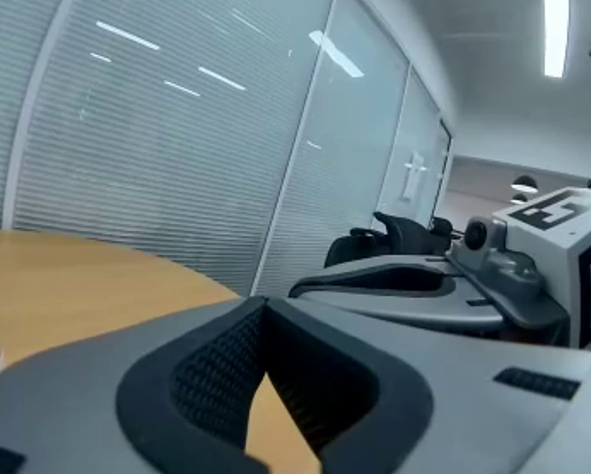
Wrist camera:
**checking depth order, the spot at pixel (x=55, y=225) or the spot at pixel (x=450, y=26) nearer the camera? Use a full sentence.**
Of the spot at pixel (x=55, y=225) and the spot at pixel (x=450, y=26), the one in front from the camera's view is the spot at pixel (x=55, y=225).

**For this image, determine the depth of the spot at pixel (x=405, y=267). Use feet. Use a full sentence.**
The depth of the spot at pixel (x=405, y=267) is 0.6 ft.

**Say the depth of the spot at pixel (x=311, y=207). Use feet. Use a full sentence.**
The estimated depth of the spot at pixel (x=311, y=207) from the camera is 5.1 ft.

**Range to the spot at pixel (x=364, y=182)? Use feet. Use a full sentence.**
The estimated depth of the spot at pixel (x=364, y=182) from the camera is 6.2 ft.

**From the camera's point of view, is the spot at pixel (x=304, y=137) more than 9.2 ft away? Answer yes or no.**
No.

